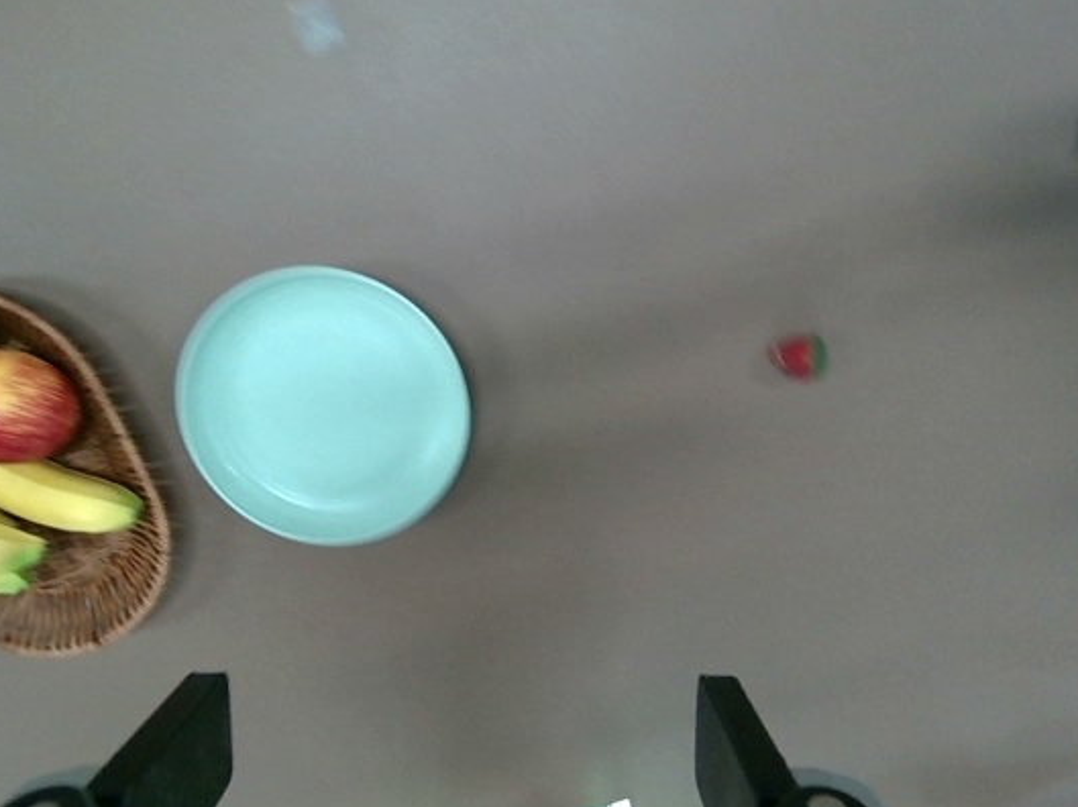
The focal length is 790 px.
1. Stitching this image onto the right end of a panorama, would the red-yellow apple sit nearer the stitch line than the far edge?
yes
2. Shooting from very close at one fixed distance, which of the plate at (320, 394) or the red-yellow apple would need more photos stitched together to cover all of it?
the plate
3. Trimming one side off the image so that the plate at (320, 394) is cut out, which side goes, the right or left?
left
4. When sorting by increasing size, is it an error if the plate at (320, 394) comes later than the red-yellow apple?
no
